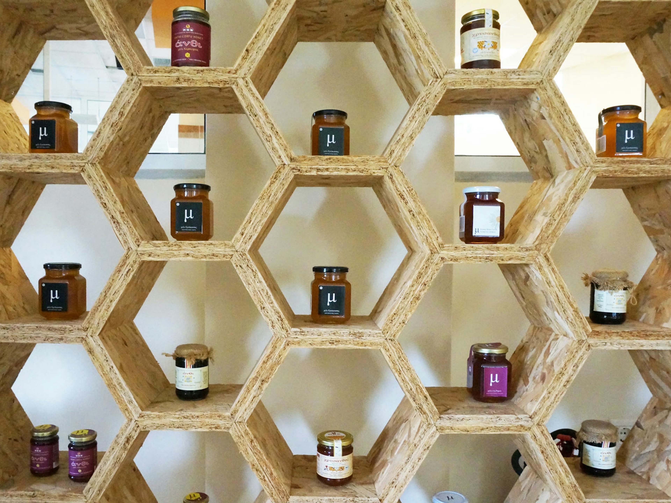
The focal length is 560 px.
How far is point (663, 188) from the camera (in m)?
1.03
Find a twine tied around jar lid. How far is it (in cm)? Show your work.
Position in the image: (610, 281)
Edges: (582, 274), (633, 287)
Size in pixels = sqrt((633 - 582)^2 + (287 - 274)^2) = 53 px
Physical size ≈ 9.7 cm
Distance = focal length * physical size / size in pixels = 560 * 9.7 / 53 = 102.5 cm
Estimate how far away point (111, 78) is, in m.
1.28
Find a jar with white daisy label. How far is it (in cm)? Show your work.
Position in the image: (480, 39)
Edges: (480, 68), (481, 8)
Size in pixels = sqrt((481 - 480)^2 + (68 - 8)^2) = 60 px
Physical size ≈ 10.6 cm
Distance = focal length * physical size / size in pixels = 560 * 10.6 / 60 = 98.9 cm
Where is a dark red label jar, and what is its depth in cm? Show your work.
Position in the image: (190, 37)
Edges: (190, 7), (190, 66)
Size in pixels = 66 - 7 = 59 px
Physical size ≈ 10.5 cm
Distance = focal length * physical size / size in pixels = 560 * 10.5 / 59 = 99.7 cm
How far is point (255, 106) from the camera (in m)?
0.96
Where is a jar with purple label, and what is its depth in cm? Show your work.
Position in the image: (491, 373)
Edges: (489, 344), (493, 402)
Size in pixels = sqrt((493 - 489)^2 + (402 - 344)^2) = 58 px
Physical size ≈ 11.0 cm
Distance = focal length * physical size / size in pixels = 560 * 11.0 / 58 = 106.2 cm
